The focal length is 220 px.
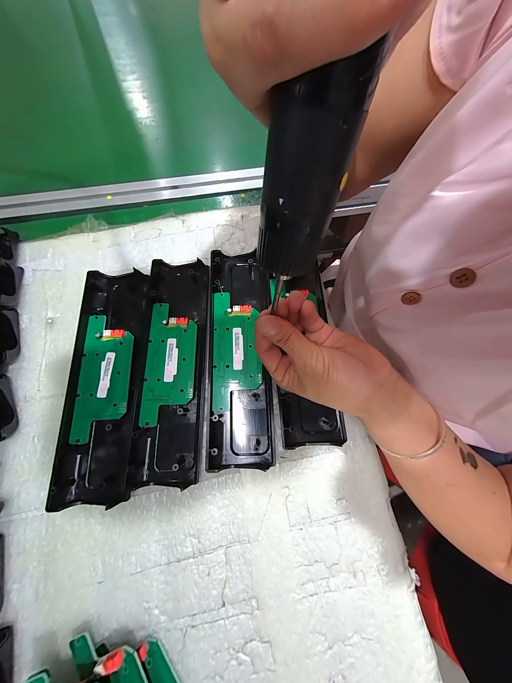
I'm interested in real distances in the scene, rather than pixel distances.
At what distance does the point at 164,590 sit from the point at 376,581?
195 millimetres

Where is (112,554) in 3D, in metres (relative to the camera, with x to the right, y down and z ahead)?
(-0.136, 0.202, 0.204)

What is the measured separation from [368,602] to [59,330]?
42.5 cm

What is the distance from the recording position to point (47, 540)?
0.673ft

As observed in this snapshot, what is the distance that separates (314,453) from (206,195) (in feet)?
1.249

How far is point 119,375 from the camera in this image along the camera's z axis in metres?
0.237

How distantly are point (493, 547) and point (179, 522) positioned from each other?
270mm

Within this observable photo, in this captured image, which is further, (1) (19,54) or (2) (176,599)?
(1) (19,54)

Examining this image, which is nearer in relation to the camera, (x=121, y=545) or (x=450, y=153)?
(x=450, y=153)

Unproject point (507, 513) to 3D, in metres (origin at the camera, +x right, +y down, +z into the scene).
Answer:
(0.202, 0.138, 0.173)

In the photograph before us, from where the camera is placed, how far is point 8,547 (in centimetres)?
20.5

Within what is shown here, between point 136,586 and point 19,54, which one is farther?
point 19,54

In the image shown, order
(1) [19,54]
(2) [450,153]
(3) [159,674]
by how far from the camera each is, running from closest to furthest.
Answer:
(2) [450,153]
(3) [159,674]
(1) [19,54]

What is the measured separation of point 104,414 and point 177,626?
0.659 ft

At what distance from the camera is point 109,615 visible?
194mm

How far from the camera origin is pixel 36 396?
0.790 ft

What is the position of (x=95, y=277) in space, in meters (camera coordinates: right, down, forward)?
(-0.195, -0.078, 0.262)

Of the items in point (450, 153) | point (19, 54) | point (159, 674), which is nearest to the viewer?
point (450, 153)

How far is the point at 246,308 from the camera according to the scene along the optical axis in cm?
25.3

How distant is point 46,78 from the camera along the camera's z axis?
597mm

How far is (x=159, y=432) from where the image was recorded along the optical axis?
0.230m

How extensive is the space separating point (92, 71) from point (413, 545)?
1.545 m

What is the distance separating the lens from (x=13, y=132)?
0.672 meters
